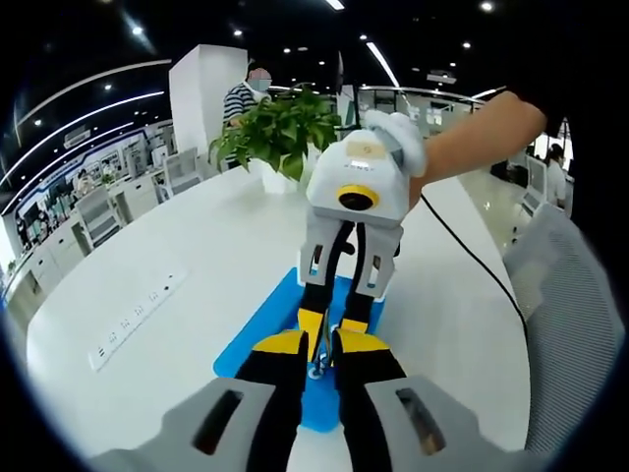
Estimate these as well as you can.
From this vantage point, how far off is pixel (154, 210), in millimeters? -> 675 millimeters
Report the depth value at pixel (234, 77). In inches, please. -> 95.7 inches
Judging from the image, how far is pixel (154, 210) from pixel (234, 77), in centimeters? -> 311.9 centimeters
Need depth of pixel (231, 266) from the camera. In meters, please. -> 0.355 meters
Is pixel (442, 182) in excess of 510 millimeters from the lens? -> yes
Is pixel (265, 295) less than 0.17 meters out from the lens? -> no
